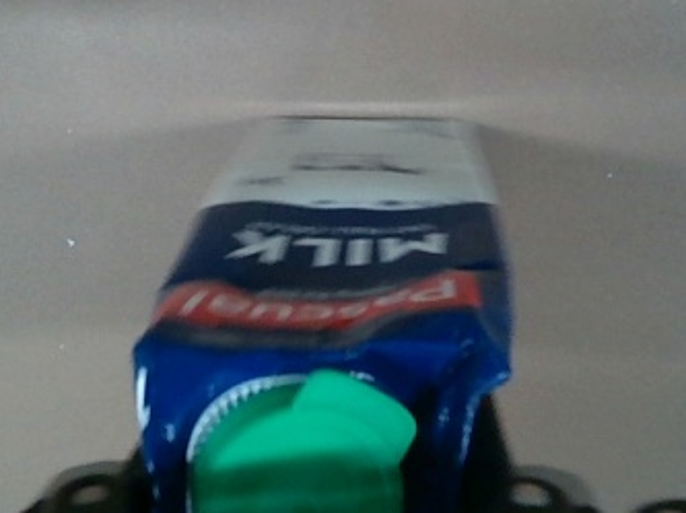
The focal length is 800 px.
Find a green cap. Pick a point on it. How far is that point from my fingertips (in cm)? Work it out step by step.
Where the fingertips would meet: pixel (331, 457), depth: about 16.4 cm
Green cap: pixel (295, 474), depth: about 11.0 cm
Ahead = object depth - fingertip depth = 11.0 - 16.4 = -5.4 cm
Right of the fingertips: about -0.2 cm
Down from the fingertips: about -1.8 cm
Total distance = sqrt(ahead^2 + right^2 + down^2) = sqrt((-5.4)^2 + (-0.2)^2 + (-1.8)^2) = 5.7 cm
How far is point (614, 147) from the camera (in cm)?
30.1
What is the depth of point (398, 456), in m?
0.111
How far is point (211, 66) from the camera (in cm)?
29.6
